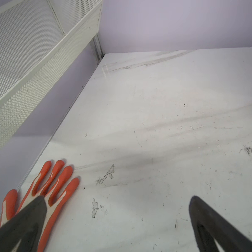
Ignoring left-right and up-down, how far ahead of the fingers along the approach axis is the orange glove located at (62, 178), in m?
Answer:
0.135 meters in the pointing direction.
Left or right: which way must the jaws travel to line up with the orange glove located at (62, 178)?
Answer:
My answer: left.
